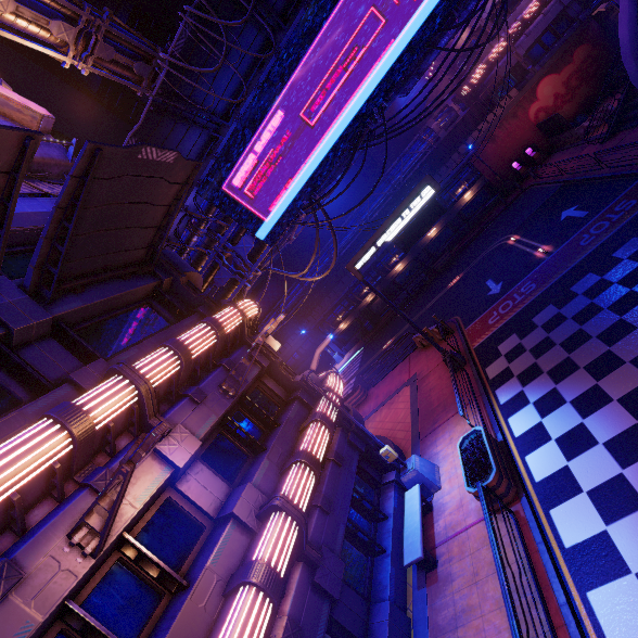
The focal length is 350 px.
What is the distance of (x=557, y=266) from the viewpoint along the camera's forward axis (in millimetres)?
15909

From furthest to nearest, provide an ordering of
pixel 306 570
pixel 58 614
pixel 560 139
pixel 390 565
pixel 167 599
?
pixel 560 139 > pixel 390 565 > pixel 306 570 > pixel 167 599 > pixel 58 614

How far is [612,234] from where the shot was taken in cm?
1396

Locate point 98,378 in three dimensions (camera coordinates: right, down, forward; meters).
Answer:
(-5.06, 1.35, 8.19)

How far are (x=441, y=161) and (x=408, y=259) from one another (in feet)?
36.9

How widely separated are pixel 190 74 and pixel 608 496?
55.5 feet

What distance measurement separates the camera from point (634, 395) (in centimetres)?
833

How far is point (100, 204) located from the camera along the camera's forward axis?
856 centimetres

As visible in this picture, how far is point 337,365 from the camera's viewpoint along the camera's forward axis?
43.0 metres

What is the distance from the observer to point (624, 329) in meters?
10.0

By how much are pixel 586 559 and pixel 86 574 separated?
915cm

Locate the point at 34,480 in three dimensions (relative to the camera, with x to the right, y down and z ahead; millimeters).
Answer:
(-4618, 2610, 5869)

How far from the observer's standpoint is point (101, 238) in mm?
9511

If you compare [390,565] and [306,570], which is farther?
[390,565]

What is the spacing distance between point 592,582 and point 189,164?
1352cm

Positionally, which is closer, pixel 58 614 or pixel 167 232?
pixel 58 614

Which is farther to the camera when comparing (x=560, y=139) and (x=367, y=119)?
(x=560, y=139)

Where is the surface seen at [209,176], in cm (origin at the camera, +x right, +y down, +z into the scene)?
(-502, -662, 1607)

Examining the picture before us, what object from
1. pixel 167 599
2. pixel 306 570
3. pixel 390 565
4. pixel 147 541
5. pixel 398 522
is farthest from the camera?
pixel 398 522

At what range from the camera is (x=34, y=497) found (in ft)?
19.9

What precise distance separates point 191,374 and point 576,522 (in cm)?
1010

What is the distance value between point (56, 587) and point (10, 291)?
635cm

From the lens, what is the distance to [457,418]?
13567 millimetres
